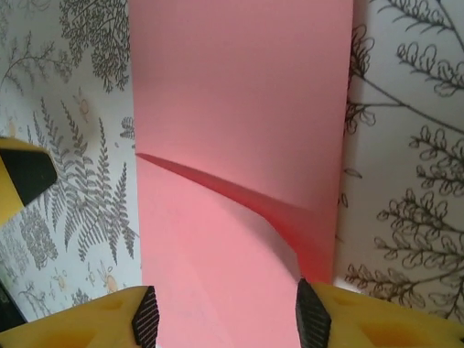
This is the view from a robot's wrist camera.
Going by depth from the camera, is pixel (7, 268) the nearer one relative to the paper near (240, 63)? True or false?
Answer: false
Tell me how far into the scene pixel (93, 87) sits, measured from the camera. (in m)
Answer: 0.176 metres
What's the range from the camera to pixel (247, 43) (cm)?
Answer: 10.9 centimetres
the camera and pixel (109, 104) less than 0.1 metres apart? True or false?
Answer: false
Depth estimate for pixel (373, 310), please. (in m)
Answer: 0.074 metres
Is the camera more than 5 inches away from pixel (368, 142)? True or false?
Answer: false
